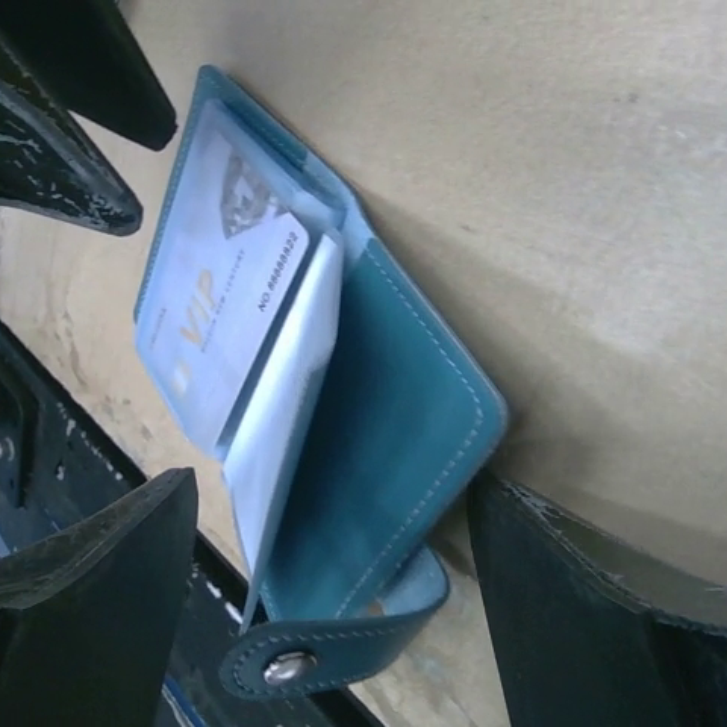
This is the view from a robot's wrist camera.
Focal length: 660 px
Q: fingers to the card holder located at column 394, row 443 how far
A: 1.8 centimetres
